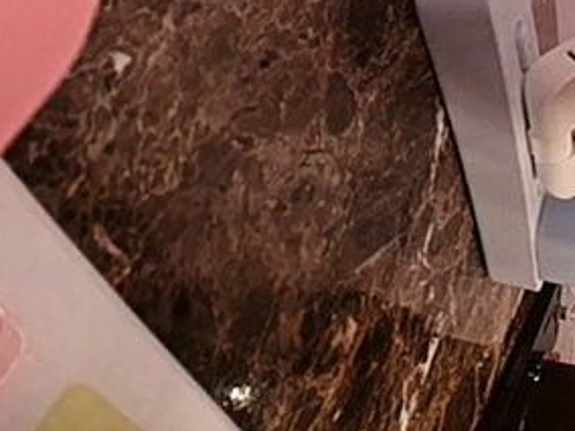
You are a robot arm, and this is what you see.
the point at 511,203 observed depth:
273 mm
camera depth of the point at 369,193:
203 mm
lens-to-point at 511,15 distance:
217 mm
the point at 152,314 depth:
130 mm
